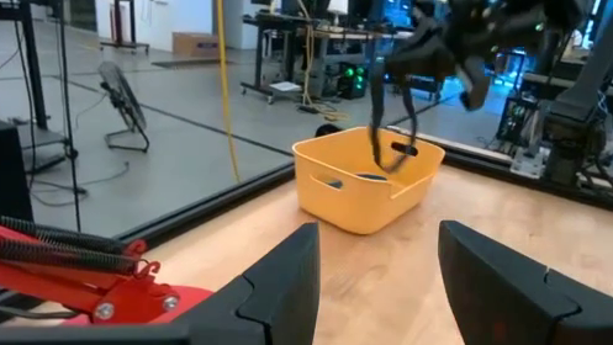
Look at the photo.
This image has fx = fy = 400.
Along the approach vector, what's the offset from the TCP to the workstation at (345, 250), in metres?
0.278 m
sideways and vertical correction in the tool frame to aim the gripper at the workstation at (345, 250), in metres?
0.005 m to the left and 0.180 m down
